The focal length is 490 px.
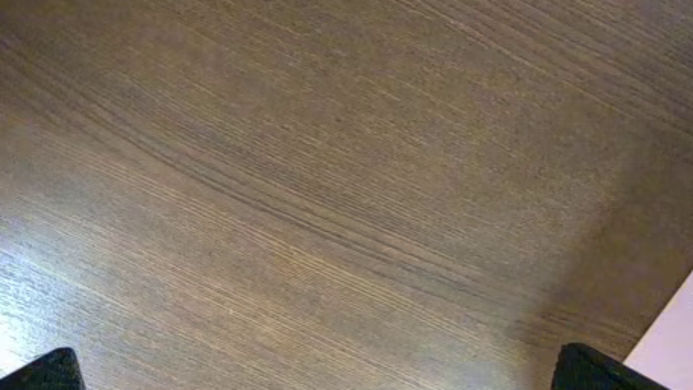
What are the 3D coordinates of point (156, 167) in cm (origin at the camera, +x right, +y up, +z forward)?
(-13.2, 1.9, 33.6)

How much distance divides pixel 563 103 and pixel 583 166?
4.4 centimetres

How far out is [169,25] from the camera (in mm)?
324

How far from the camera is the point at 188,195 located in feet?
1.110

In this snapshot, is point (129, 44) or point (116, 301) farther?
point (116, 301)

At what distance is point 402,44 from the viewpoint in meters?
0.327

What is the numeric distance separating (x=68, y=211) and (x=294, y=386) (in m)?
0.205

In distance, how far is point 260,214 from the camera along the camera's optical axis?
1.117ft

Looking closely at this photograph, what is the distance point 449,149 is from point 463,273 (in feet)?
0.286

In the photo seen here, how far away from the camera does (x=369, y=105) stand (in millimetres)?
332

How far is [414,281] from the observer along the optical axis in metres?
0.347

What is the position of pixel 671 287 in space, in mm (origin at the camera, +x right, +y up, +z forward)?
(225, -64, 349)

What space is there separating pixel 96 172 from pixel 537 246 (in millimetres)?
311

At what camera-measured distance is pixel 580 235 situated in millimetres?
344

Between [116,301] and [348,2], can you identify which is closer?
[348,2]

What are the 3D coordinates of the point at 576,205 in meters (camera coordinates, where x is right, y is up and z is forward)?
(0.157, -0.007, 0.341)

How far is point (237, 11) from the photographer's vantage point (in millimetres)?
324

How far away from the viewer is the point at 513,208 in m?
0.341

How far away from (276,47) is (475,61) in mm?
132

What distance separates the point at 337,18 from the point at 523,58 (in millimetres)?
125
